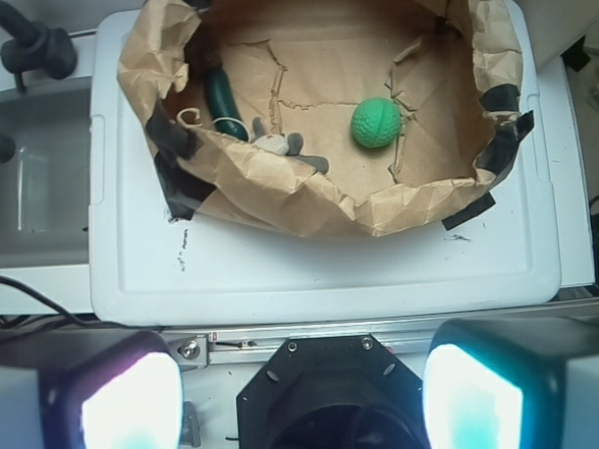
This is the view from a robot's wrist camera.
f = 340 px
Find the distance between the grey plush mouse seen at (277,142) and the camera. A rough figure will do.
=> 27 cm.
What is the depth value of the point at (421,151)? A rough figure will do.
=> 30 cm.
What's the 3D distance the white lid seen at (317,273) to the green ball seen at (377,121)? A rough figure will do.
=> 13 cm.
